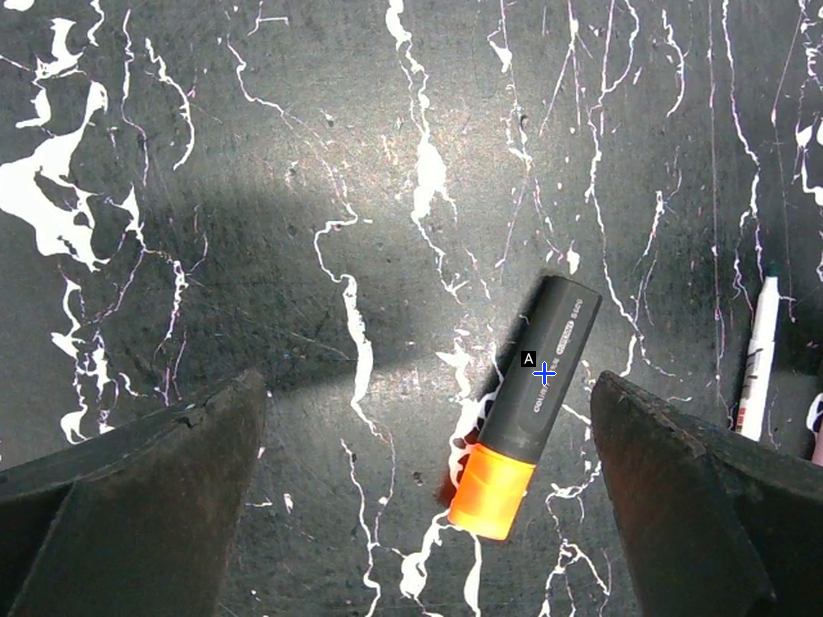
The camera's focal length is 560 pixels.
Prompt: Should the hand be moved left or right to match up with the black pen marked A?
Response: right

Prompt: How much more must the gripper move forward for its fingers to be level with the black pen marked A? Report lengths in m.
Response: 0.039

